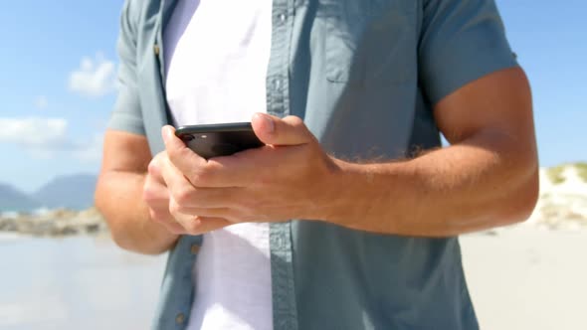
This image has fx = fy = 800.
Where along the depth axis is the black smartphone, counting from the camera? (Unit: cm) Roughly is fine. 60
